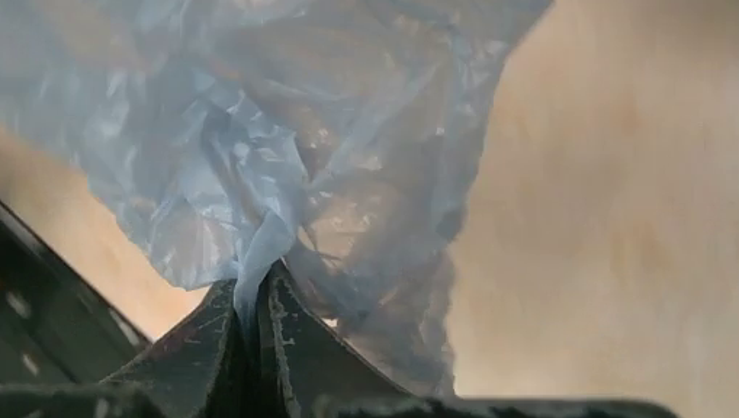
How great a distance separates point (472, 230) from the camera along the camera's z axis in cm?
38.5

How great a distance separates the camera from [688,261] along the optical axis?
13.44 inches

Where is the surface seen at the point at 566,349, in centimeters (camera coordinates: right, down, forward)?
(10.1, 7.3, 35.0)

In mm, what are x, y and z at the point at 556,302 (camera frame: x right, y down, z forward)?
(98, 50, 358)

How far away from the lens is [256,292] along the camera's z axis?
4.52 inches

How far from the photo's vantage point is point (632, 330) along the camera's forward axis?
1.121 feet

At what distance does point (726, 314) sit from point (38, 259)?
1.614ft

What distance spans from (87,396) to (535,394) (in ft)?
1.127

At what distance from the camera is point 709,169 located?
1.148ft

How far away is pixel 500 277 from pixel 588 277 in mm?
45

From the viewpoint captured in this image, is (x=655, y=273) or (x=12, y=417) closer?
(x=12, y=417)

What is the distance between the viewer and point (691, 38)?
14.60 inches

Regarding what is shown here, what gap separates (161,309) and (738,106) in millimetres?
380

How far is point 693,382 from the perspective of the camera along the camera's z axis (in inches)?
12.85

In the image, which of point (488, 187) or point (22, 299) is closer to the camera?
point (488, 187)

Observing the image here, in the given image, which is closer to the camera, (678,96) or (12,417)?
(12,417)

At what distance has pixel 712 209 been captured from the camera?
34.4 cm

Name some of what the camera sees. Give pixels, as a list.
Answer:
- film (238, 44)
